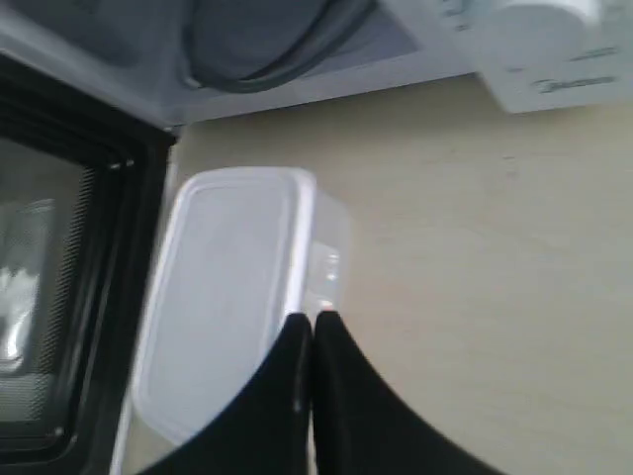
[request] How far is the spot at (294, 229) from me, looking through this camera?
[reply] 305 millimeters
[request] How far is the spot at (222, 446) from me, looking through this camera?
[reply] 65 millimeters
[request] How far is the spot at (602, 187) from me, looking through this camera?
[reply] 258 millimeters
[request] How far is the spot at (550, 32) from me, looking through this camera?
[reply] 183 millimeters
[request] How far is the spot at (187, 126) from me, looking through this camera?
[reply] 517 millimeters
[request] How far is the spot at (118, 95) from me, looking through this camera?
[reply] 432 millimeters
